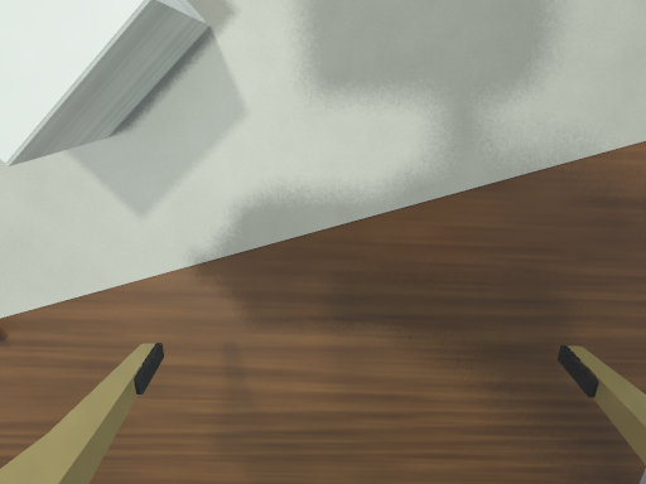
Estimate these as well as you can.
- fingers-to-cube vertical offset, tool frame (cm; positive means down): -7.0
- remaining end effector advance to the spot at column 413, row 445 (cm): 4.8
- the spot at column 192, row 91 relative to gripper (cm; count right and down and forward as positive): -5.1, -6.4, 4.5
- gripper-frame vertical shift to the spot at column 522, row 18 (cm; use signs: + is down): -8.4
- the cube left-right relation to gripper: left
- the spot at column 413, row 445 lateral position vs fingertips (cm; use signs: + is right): 2.9
